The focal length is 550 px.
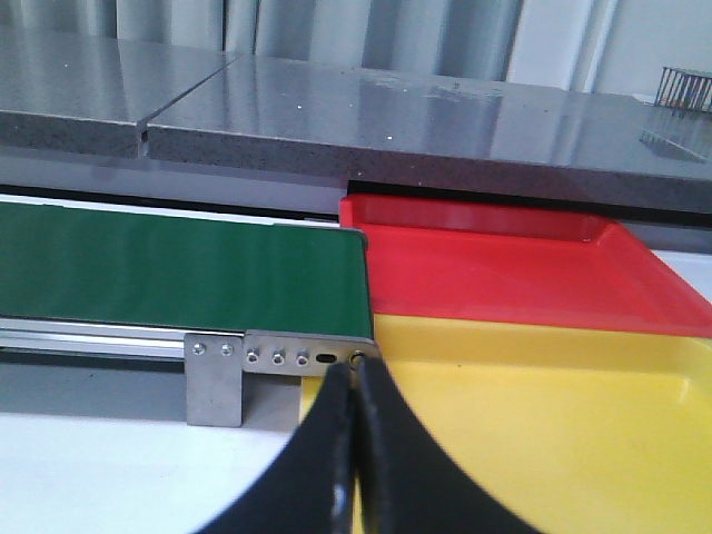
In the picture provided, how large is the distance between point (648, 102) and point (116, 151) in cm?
101.6

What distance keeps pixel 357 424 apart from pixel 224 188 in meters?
0.566

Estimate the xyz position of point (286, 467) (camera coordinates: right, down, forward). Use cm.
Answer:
(-0.9, 3.0, 7.6)

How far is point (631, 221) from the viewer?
0.653 meters

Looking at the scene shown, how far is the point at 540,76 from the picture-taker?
3.848 feet

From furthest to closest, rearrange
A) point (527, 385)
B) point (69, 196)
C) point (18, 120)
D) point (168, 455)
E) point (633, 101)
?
1. point (633, 101)
2. point (69, 196)
3. point (18, 120)
4. point (527, 385)
5. point (168, 455)

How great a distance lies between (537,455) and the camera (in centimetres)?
34.7

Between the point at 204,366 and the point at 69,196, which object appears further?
the point at 69,196

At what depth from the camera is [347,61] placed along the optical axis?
3.898 feet

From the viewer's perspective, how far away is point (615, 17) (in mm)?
1135

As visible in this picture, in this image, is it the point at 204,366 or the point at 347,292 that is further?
the point at 347,292

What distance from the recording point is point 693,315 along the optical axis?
473 mm

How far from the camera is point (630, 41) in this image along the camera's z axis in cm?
115.8

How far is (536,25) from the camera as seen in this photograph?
1.127 metres

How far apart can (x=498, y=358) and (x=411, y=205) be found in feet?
0.830

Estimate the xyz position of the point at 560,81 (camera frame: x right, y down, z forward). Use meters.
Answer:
(0.444, -0.369, 1.180)

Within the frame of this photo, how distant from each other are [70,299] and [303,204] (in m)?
0.343

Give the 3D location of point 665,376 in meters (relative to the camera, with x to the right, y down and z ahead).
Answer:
(0.246, 0.096, 0.434)

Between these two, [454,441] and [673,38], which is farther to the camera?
[673,38]

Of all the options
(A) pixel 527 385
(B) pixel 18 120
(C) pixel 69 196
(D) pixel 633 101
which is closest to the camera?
(A) pixel 527 385

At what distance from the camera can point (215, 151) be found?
1.949 feet

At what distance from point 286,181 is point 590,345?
0.361 m

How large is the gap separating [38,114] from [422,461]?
62.5 cm
